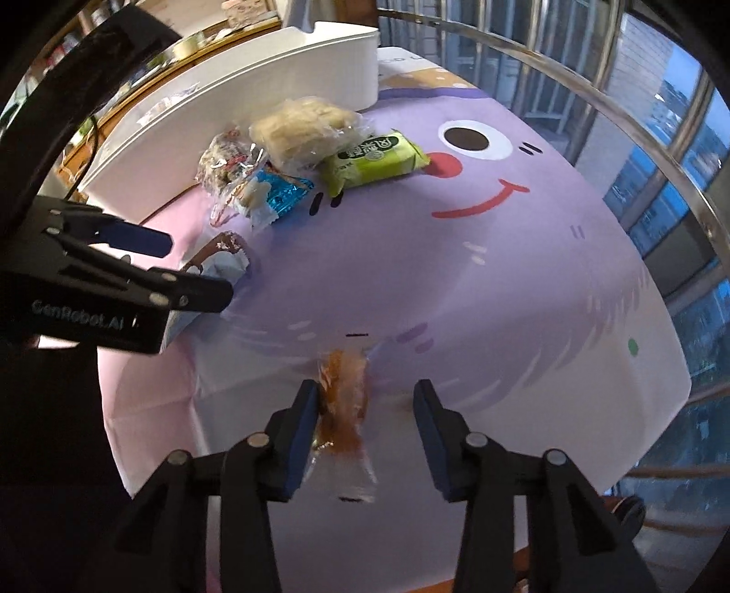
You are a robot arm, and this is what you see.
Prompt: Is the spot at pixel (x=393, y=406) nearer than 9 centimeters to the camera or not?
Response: No.

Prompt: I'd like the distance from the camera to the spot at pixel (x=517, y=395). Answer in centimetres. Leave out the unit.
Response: 12.1

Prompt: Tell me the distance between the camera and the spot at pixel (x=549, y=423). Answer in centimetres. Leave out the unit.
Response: 11.3

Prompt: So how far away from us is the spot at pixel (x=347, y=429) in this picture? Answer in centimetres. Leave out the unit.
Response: 11.4

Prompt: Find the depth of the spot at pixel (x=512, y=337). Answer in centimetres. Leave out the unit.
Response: 13.2

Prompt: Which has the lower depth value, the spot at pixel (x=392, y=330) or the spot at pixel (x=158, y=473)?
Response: spot at pixel (x=158, y=473)

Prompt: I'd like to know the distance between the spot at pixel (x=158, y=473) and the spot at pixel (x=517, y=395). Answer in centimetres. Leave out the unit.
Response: 15.2

